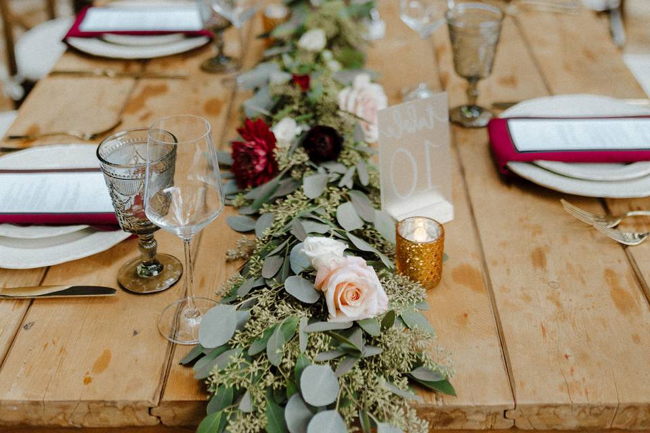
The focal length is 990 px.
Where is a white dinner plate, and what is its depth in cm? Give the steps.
Pixel: (136, 49)
Edge pixels: (70, 44), (209, 40)
Size in pixels = √((209 − 70)² + (44 − 40)²) = 139 px
True size ≈ 22.9 cm
Distance from the camera = focal length × true size / size in pixels = 990 × 22.9 / 139 = 163.1 cm
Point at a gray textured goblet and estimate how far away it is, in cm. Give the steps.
Pixel: (131, 208)
Edge pixels: (124, 130), (152, 291)
Size in pixels = √((152 − 124)² + (291 − 130)²) = 163 px
True size ≈ 19.1 cm
Distance from the camera = focal length × true size / size in pixels = 990 × 19.1 / 163 = 116.0 cm
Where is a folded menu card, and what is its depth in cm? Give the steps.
Pixel: (137, 21)
Edge pixels: (72, 25), (200, 19)
Size in pixels = √((200 − 72)² + (25 − 19)²) = 128 px
True size ≈ 21.4 cm
Distance from the camera = focal length × true size / size in pixels = 990 × 21.4 / 128 = 165.5 cm
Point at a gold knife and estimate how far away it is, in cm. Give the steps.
Pixel: (118, 74)
Edge pixels: (49, 73), (187, 76)
Size in pixels = √((187 − 49)² + (76 − 73)²) = 138 px
True size ≈ 21.9 cm
Distance from the camera = focal length × true size / size in pixels = 990 × 21.9 / 138 = 157.1 cm
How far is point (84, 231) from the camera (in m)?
1.214
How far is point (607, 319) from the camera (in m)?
1.121
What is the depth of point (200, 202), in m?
1.125
